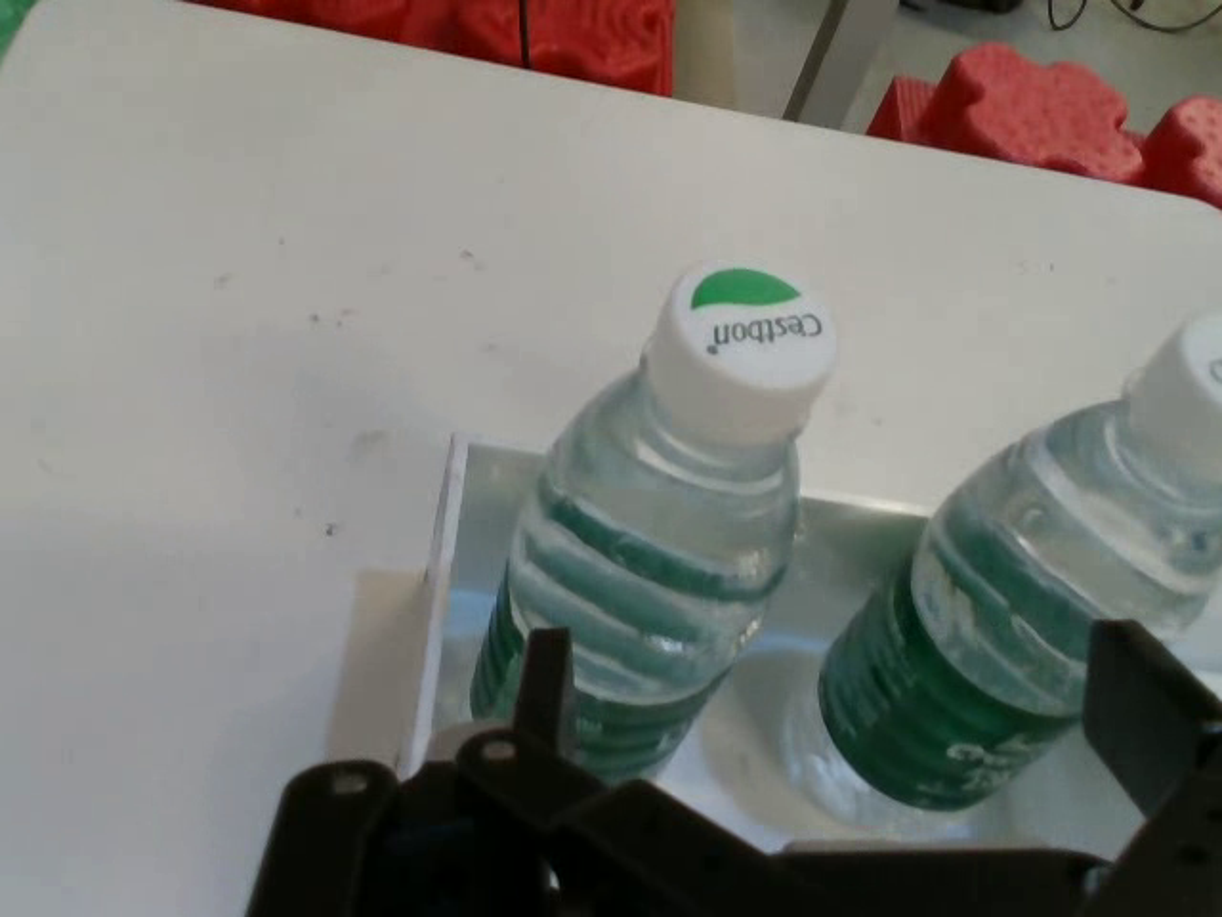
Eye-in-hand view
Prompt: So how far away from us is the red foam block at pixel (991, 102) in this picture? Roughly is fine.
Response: 28 in

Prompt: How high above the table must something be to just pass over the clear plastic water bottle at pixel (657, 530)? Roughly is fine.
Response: 8 in

